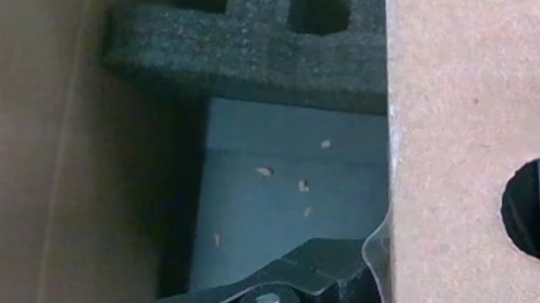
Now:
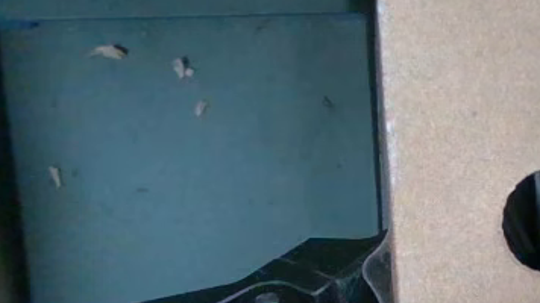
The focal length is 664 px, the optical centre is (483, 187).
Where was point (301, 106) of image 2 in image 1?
[368, 218]
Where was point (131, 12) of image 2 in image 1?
[285, 153]
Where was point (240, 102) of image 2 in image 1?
[333, 210]
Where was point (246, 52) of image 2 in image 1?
[342, 182]
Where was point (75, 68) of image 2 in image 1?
[243, 179]
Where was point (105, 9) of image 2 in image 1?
[271, 150]
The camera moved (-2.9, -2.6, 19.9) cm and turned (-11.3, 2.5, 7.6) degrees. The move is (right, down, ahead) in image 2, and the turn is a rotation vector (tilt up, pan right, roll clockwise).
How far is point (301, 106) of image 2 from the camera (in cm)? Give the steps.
Same point in image 1: (368, 218)
Lens distortion: small
With the camera's turn undone = (368, 218) rotated by (11.3, -2.5, -7.6) degrees = (333, 104)
Disparity in x = 333 − 301 = 32 px
Pixels from centre = 333 − 483 = -150 px
Depth = (focal length × move right − pixels from centre × move ahead) ÷ disparity = (664 × (-2.9) − (-150) × 19.9) ÷ 32 = (-1925.6 − (-2985)) ÷ 32 = 1059.4 ÷ 32 = 33.1 cm
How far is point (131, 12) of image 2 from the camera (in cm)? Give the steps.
Same point in image 1: (285, 153)
Lens distortion: small
With the camera's turn undone = (285, 153) rotated by (11.3, -2.5, -7.6) degrees = (236, 48)
Disparity in x = 236 − 131 = 105 px
Pixels from centre = 236 − 483 = -247 px
Depth = (focal length × move right − pixels from centre × move ahead) ÷ disparity = (664 × (-2.9) − (-247) × 19.9) ÷ 105 = (-1925.6 − (-4915.3)) ÷ 105 = 2989.7 ÷ 105 = 28.5 cm
